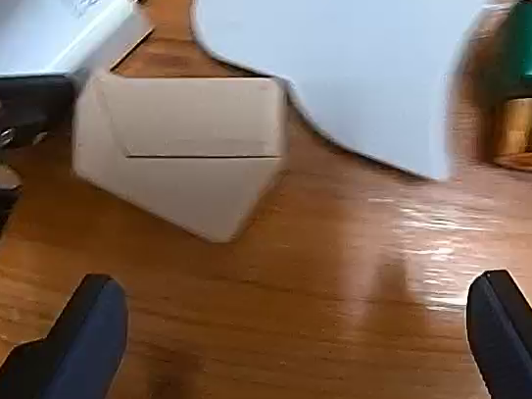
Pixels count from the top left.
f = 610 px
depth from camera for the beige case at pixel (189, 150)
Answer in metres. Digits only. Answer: 0.157
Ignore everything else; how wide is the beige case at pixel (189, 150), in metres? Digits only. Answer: 0.039
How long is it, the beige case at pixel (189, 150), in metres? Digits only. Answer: 0.057
